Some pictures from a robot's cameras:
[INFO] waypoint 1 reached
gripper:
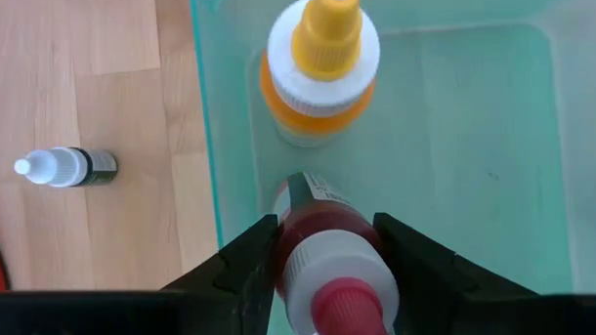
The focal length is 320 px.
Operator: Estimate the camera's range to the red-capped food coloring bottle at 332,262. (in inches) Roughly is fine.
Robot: 3
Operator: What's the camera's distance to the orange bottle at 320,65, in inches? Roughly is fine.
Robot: 3
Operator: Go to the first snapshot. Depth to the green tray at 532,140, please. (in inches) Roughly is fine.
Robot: 7
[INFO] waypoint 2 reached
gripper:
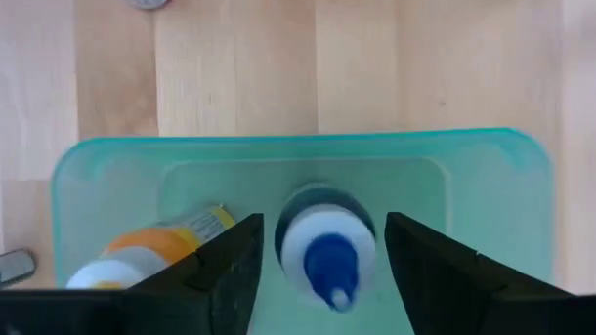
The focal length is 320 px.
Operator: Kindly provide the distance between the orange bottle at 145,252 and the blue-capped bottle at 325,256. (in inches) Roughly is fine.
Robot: 2
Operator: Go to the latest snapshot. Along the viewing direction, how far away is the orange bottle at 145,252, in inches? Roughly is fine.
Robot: 4
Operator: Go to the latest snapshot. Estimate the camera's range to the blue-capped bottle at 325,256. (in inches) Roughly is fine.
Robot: 3
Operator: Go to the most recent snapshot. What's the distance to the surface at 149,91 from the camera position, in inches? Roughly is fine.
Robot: 7
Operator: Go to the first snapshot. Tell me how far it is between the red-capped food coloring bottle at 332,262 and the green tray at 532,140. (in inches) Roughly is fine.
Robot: 6
